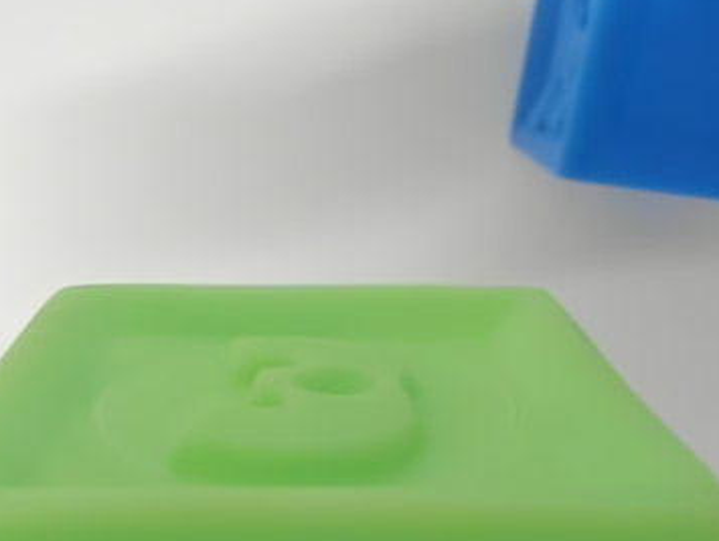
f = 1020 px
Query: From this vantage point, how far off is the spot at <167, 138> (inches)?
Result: approx. 8.8 inches
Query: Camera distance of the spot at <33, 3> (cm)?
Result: approx. 21.6 centimeters
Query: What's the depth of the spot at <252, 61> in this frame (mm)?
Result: approx. 220 millimeters
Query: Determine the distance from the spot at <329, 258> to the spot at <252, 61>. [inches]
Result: approx. 1.8 inches
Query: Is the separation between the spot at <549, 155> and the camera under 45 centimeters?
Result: yes
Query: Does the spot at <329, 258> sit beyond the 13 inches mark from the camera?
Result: no
